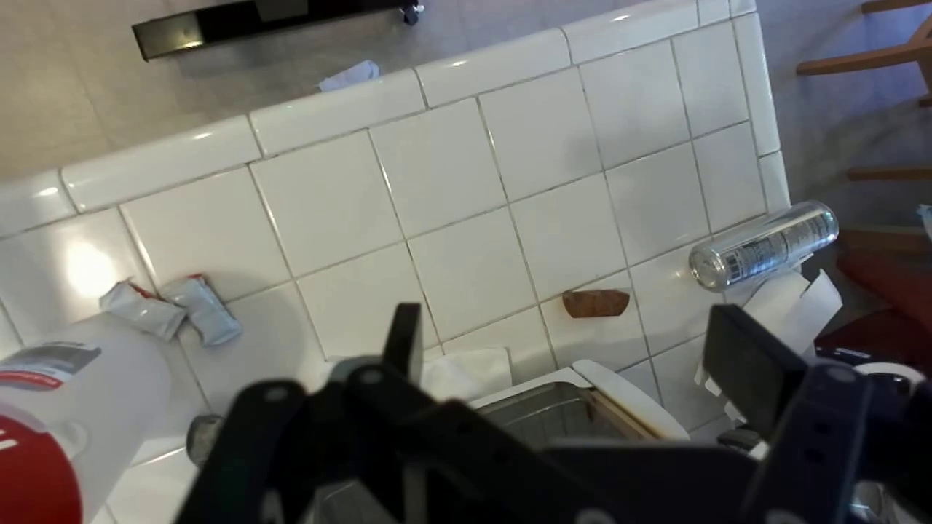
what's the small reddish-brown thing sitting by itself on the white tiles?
It's a small, rough-looking chunk with angled sides, like a piece of stone or wood.

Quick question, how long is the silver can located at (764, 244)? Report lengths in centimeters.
16

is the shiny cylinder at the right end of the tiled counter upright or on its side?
on its side

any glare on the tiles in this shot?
Yes, there's a bright glare spot on the tiles at the left, plus small highlights along the edge tiles.

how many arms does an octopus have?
eight

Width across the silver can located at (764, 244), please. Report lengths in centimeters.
6

